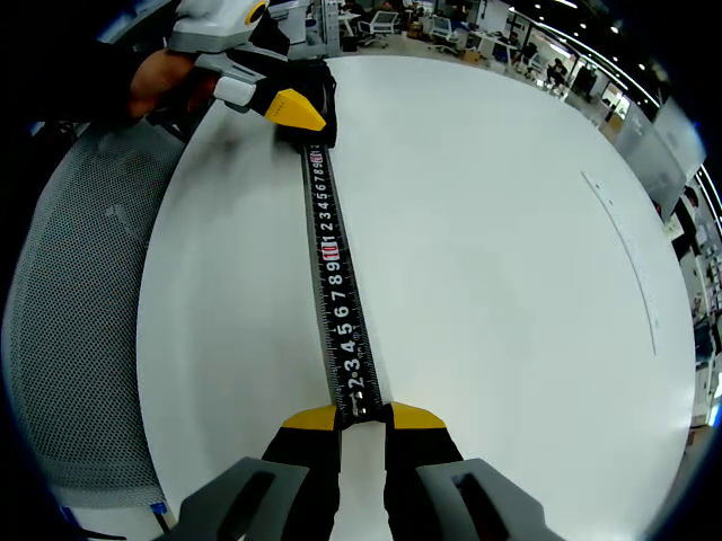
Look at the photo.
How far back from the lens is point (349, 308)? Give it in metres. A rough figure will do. The camera is 0.13 metres from point (349, 308).
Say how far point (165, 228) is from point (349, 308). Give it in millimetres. 209 millimetres or so.
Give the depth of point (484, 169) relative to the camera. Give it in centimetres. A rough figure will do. It's 20 centimetres away.
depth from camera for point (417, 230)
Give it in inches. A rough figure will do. Somewhere near 7 inches.
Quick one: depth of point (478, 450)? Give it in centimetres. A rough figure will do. Close to 12 centimetres.
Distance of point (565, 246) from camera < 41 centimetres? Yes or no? Yes
